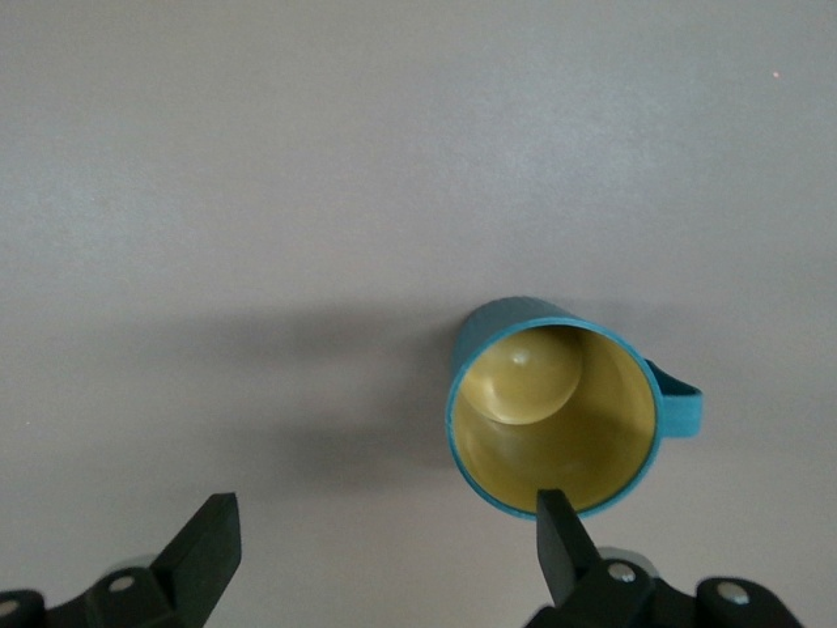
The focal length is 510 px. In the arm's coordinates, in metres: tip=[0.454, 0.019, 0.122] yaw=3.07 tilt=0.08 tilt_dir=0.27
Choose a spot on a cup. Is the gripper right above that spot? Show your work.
Cup: pixel (556, 404)
Going straight down, the gripper lands at: (416, 390)
Gap right in the picture: about 0.079 m
Gap up in the picture: about -0.007 m
Picture right, in the arm's axes = (cos(yaw), sin(yaw)) = (cos(3.07), sin(3.07)) = (-0.997, 0.072)
Picture up, in the arm's axes = (-sin(yaw), cos(yaw)) = (-0.072, -0.997)
Move = gap right * picture right + gap up * picture up = 0.079 * (-0.997, 0.072) + (-0.007) * (-0.072, -0.997) = (-0.078, 0.013) m
Target = tip + move = (0.454, 0.019) + (-0.078, 0.013) = (0.376, 0.032) m
Length of the move = sqrt((-0.078)^2 + 0.013^2) = 0.079 m
Lined up (within 0.02 m)? 0.079 >= 0.02, so no
